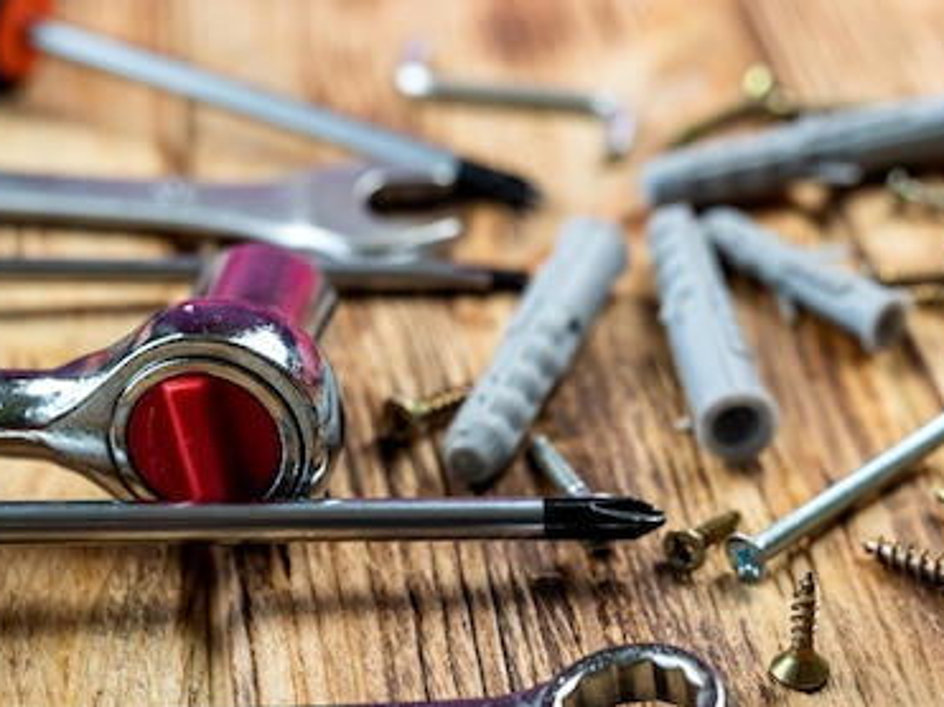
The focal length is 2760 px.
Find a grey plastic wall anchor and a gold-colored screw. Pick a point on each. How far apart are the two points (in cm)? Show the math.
Grey plastic wall anchor: pixel (815, 151), depth ~ 45.2 cm
Gold-colored screw: pixel (746, 108), depth ~ 47.8 cm
Difference across the image ~ 1.6 cm
Depth difference = 47.8 - 45.2 = 2.6 cm
Straight-line distance = sqrt(difference across the image**2 + depth difference**2) = sqrt(1.6**2 + 2.6**2) = 3.1 cm
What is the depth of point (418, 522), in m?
0.360
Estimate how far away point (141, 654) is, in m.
0.357
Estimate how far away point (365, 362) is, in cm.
41.2
